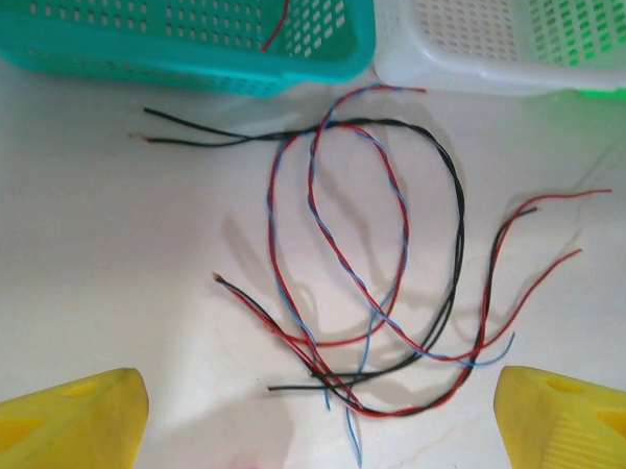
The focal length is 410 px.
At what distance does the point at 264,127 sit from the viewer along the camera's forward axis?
33.5 centimetres

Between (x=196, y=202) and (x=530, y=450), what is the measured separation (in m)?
0.271

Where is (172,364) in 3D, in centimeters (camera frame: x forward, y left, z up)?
(28.6, 9.8, -9.1)

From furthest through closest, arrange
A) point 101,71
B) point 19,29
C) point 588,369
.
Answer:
point 588,369
point 101,71
point 19,29

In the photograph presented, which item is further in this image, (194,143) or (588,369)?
(588,369)

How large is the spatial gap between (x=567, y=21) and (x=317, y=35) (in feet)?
0.940

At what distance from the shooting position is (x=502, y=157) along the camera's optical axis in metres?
0.419

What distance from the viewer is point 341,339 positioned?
33.1 centimetres

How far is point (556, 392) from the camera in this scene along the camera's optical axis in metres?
0.075

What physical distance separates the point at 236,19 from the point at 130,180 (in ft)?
0.528

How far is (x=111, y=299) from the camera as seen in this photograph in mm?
279

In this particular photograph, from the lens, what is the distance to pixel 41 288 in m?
0.266

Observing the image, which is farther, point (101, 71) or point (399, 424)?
point (399, 424)

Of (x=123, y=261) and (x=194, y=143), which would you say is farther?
(x=194, y=143)

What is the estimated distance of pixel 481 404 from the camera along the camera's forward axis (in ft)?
1.204

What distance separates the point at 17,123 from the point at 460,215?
362 mm

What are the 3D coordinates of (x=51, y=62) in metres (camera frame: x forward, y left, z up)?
(0.250, 0.161, 0.106)

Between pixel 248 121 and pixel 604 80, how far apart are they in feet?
0.952

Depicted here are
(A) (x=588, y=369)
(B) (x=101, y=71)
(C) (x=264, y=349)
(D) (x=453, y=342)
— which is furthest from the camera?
(A) (x=588, y=369)

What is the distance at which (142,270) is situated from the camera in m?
0.289

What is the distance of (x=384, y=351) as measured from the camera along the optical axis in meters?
0.342

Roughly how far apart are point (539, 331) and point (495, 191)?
146mm

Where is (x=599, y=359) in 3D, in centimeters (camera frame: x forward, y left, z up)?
(42.4, -30.0, -13.0)
